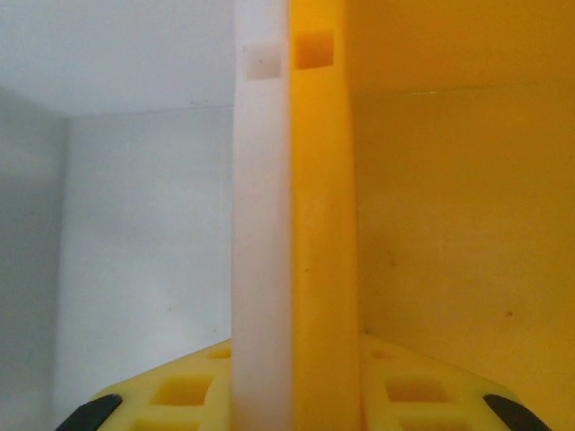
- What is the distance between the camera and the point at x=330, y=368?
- 5.7 cm.
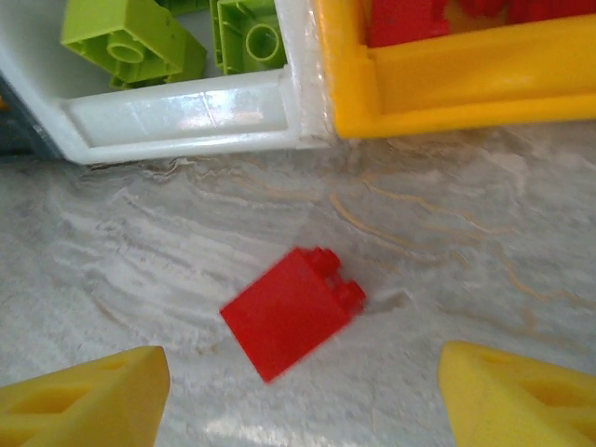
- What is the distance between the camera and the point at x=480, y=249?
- 13.7 cm.
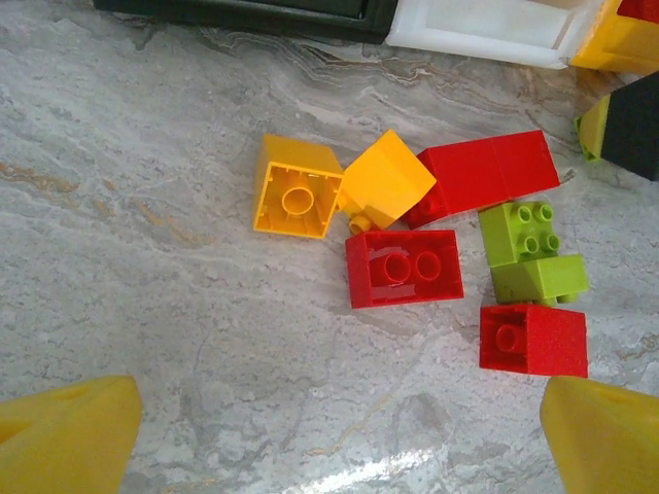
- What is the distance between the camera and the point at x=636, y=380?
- 24.7 cm.
